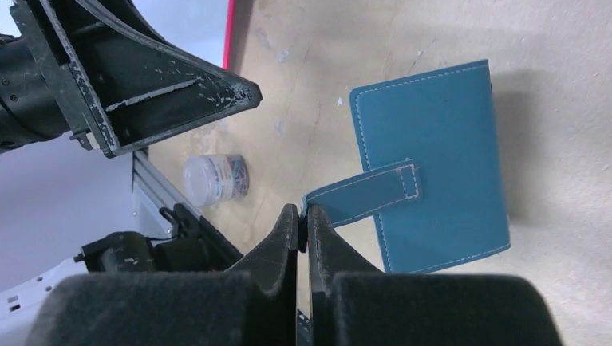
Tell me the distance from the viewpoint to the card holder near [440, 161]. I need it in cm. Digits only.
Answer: 17.0
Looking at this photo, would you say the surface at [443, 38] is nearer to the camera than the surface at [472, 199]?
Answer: No
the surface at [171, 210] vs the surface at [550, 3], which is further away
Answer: surface at [171, 210]
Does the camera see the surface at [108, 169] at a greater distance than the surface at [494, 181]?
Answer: Yes
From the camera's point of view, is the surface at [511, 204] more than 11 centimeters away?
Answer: Yes
